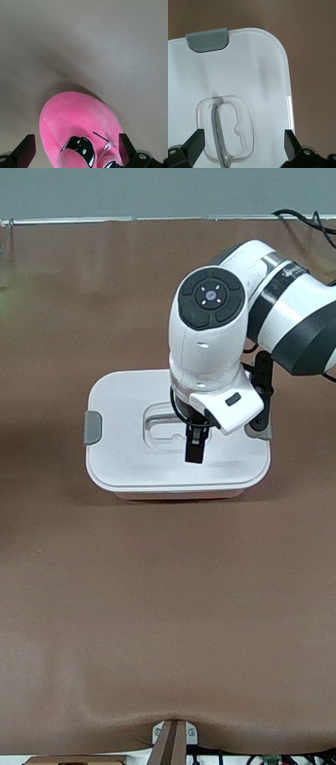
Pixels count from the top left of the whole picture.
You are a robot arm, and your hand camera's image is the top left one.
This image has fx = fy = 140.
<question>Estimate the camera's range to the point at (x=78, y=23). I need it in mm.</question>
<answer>296 mm</answer>
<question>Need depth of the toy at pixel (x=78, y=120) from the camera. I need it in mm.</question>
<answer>219 mm</answer>
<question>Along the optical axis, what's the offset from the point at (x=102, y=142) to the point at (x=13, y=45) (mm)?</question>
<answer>97 mm</answer>
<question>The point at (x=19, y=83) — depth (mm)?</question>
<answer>332 mm</answer>
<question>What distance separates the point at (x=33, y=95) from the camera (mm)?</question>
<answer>338 mm</answer>
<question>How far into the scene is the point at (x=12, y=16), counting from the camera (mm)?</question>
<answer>298 mm</answer>
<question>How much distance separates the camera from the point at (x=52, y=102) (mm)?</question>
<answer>260 mm</answer>
